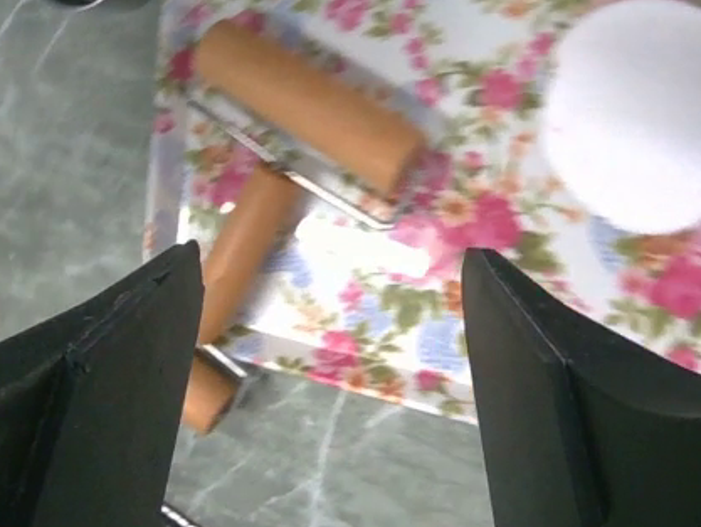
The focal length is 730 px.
> Which is horizontally closer to the right edge of the image, the white round disc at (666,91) or the wooden rolling pin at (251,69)?
The white round disc
> Suppose the image is rotated so its right edge becomes the top edge. Would the wooden rolling pin be below or above the white round disc?
Below
